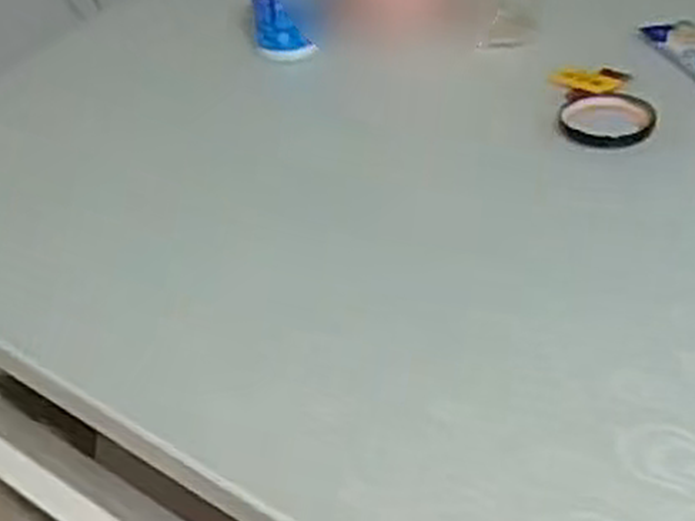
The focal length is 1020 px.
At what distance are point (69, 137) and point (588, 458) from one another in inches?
19.98

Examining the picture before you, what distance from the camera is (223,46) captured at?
85.9 centimetres

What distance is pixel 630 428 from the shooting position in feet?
1.62

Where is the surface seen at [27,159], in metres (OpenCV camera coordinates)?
(-0.247, -0.077, 0.795)

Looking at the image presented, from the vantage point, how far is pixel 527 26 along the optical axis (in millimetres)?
849

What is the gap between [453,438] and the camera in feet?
1.67

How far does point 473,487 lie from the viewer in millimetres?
480

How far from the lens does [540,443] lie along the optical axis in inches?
19.55

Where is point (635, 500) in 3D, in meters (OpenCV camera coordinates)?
(0.131, 0.109, 0.457)

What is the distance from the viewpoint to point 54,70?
80.4 centimetres

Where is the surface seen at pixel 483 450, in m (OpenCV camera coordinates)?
(0.067, 0.094, 0.498)

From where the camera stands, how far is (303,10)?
33.88 inches

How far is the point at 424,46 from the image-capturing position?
0.87m
